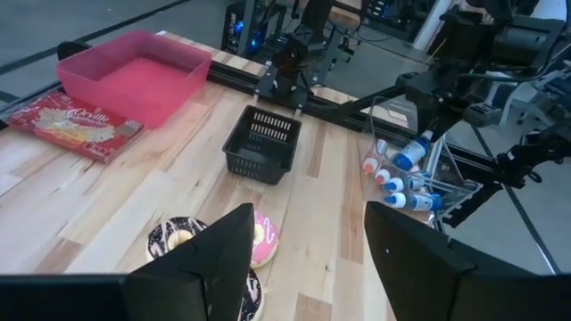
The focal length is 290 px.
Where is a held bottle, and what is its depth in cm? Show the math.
Location: (412, 152)
Edges: (397, 166), (430, 138)
Size in the image = sqrt((430 - 397)**2 + (166 - 138)**2) = 43 px
Actual size ~ 7.9 cm
Distance from the camera = focal length * actual size / size in the image = 290 * 7.9 / 43 = 53.3 cm
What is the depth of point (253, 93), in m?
0.694
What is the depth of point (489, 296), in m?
0.050
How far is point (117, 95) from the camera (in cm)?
48.3
